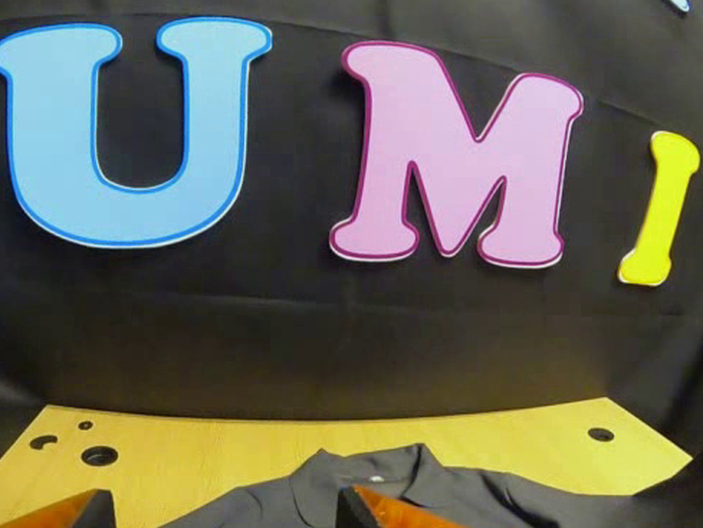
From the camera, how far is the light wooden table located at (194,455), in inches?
I'd say 21.9 in.
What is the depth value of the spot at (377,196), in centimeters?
Close to 56.4 cm.
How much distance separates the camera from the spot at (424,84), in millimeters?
Maybe 532 mm.
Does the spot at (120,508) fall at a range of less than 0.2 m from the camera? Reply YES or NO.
NO
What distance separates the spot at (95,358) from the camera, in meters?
Roughly 0.563 m.
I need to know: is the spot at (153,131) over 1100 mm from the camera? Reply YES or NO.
NO
